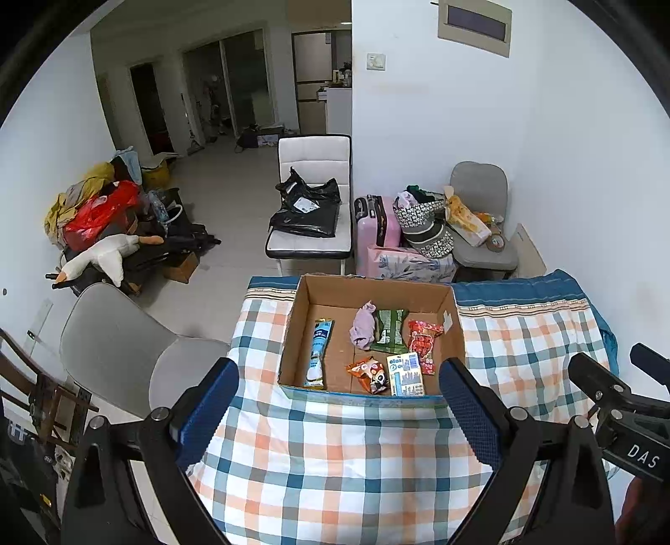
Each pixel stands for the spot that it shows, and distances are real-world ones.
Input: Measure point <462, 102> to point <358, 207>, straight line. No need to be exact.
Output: 0.8 meters.
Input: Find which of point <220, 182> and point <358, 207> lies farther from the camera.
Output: Point <220, 182>.
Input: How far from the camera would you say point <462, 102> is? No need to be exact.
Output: 0.9 meters.
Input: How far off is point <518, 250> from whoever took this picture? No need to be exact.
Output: 1.2 meters.
